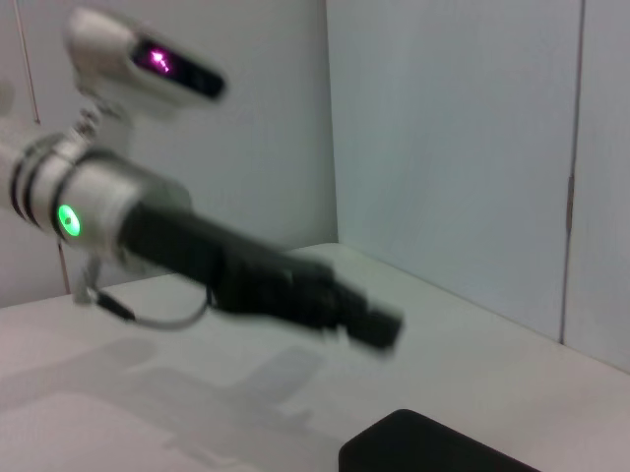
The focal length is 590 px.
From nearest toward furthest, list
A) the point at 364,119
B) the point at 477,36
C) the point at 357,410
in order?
the point at 357,410 < the point at 477,36 < the point at 364,119

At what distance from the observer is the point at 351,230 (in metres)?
0.856

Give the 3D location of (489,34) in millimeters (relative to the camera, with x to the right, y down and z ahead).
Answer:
(162, -196, 581)

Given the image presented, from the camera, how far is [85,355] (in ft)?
1.842

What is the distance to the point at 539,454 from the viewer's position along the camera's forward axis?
1.300 ft

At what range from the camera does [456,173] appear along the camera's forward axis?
0.654m

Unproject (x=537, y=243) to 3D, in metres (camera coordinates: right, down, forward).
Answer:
(0.209, 0.006, 0.579)

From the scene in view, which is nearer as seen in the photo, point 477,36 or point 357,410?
point 357,410

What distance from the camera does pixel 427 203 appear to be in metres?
0.703

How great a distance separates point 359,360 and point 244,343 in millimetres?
113

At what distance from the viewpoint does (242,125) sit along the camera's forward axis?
79.3 centimetres

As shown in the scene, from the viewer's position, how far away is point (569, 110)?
0.524m

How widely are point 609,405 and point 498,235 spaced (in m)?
0.206

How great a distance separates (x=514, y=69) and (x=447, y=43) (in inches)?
3.68

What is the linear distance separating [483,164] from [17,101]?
1.679 ft

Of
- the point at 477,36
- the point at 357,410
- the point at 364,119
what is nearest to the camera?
the point at 357,410

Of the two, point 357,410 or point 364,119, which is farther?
point 364,119

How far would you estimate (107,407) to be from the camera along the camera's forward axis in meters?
0.471

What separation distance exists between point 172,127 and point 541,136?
44.0 centimetres

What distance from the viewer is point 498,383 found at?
1.595 ft

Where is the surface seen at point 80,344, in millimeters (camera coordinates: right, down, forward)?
(-237, 106, 591)

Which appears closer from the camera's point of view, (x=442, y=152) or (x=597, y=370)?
(x=597, y=370)

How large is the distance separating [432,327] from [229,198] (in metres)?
0.347
